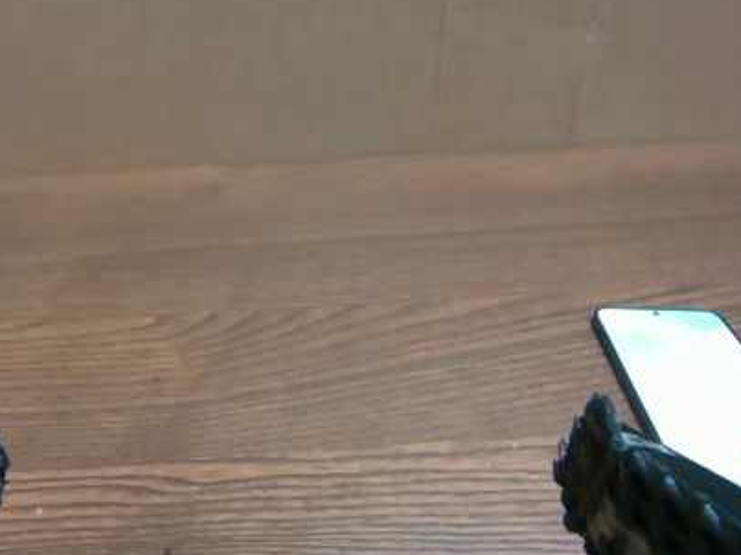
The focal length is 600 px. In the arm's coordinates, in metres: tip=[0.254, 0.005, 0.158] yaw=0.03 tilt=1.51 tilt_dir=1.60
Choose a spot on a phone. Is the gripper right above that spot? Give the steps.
Phone: at (710, 405)
Spot straight below the gripper: below the image
Gap right in the image ≈ 0.213 m
Gap up in the image ≈ 0.156 m
Image right, in the arm's axes = (cos(yaw), sin(yaw)) = (cos(0.03), sin(0.03)) = (1.000, 0.030)
Image up, in the arm's axes = (-sin(yaw), cos(yaw)) = (-0.030, 1.000)
Move = gap right * image right + gap up * image up = 0.213 * (1.000, 0.030) + 0.156 * (-0.030, 1.000) = (0.208, 0.162) m
Target = tip + move = (0.254, 0.005) + (0.208, 0.162) = (0.462, 0.167) m
Length of the move = sqrt(0.208^2 + 0.162^2) = 0.264 m
Lined up (within 0.02 m)? 0.264 >= 0.02, so no
